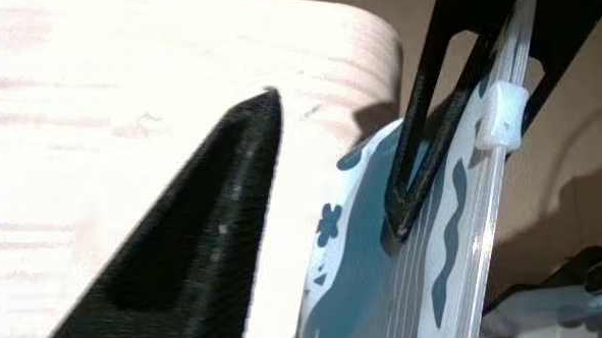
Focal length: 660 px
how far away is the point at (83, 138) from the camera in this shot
Around 318 millimeters.
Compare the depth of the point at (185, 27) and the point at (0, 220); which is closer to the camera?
That would be the point at (0, 220).
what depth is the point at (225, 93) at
327 millimeters.
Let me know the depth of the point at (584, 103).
The camera is 1188 millimeters from the point at (584, 103).
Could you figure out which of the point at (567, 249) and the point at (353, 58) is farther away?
The point at (567, 249).
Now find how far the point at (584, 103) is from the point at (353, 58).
My estimate is 992 millimeters.
